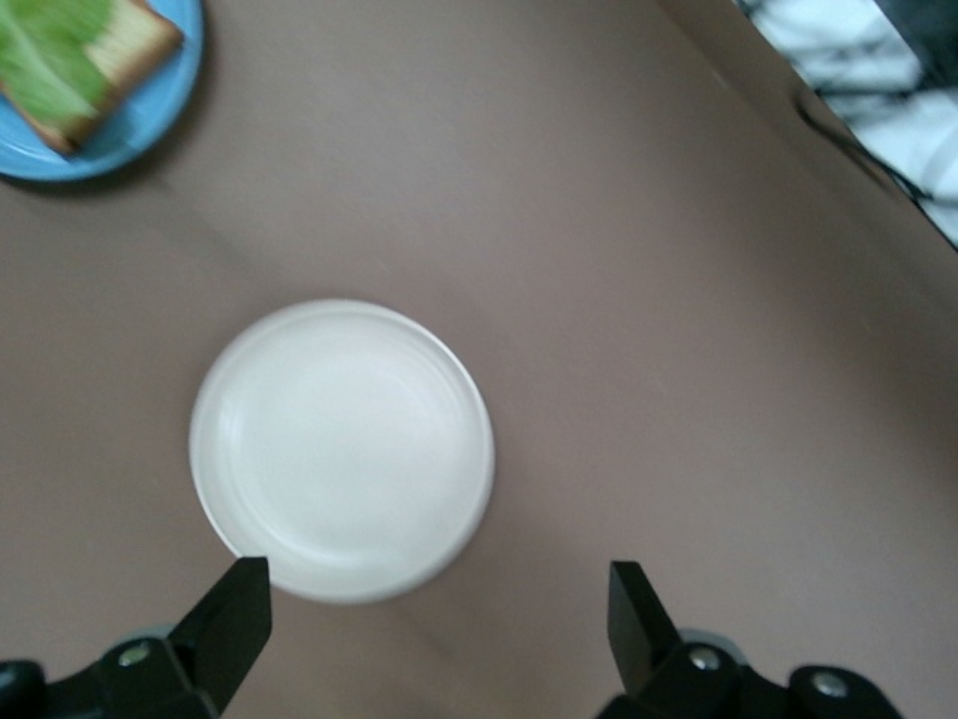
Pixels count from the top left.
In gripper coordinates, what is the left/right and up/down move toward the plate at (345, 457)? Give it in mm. 84mm to the left / 35mm down
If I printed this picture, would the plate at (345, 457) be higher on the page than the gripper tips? yes
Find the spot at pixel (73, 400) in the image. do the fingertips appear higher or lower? lower
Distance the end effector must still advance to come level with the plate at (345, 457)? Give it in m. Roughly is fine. 0.24m
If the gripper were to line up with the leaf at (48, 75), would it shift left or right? left
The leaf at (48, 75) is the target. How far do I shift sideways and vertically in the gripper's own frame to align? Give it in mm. 261mm to the left / 216mm up
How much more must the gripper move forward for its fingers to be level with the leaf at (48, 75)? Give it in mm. 228mm
